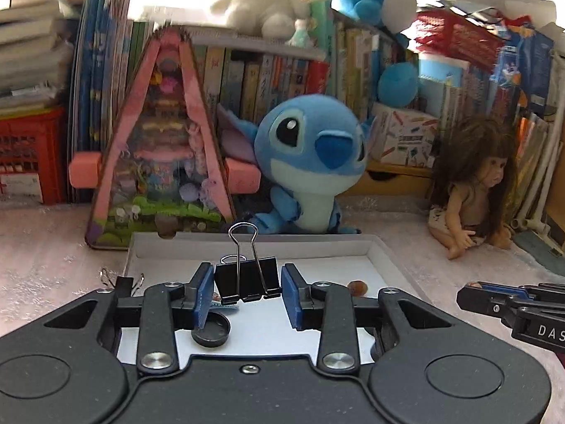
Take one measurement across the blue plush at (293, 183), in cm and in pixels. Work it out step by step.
Physical span ≈ 15.8 cm
Opposite edges: (293, 98), (293, 232)
Apparent span = 232 - 98 = 134 px
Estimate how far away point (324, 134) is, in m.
0.323
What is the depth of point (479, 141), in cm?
38.8
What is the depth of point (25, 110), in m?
0.293
